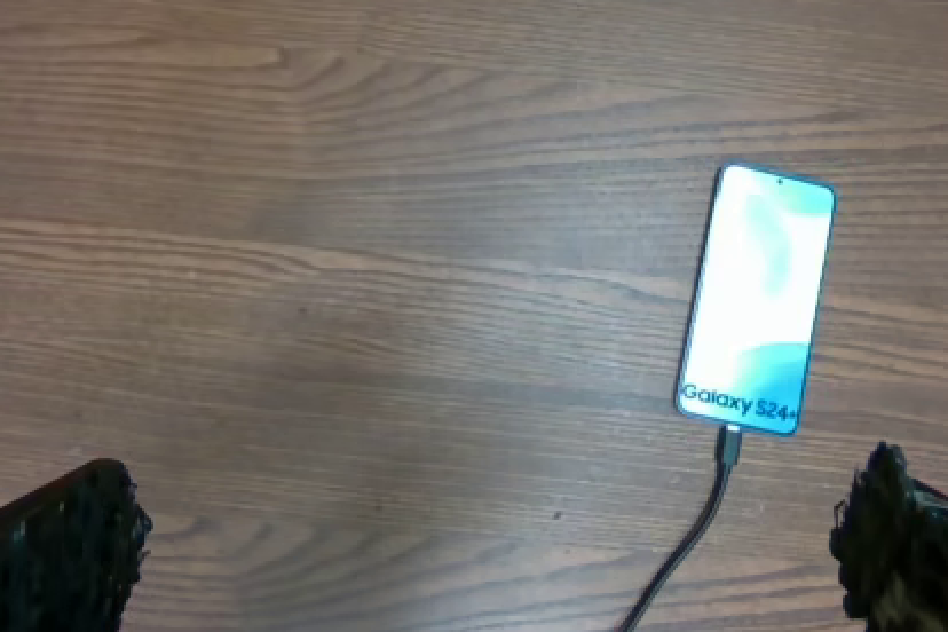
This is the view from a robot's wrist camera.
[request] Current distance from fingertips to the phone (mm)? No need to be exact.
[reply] about 396 mm
